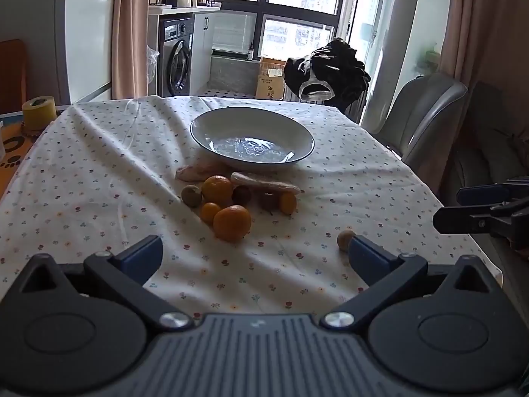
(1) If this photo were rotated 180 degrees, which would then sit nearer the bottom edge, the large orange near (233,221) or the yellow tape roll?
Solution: the yellow tape roll
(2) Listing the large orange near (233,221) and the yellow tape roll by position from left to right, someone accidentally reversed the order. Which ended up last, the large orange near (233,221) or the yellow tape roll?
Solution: the yellow tape roll
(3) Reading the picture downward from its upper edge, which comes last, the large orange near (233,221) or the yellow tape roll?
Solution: the large orange
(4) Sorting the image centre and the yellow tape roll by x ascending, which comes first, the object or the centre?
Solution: the object
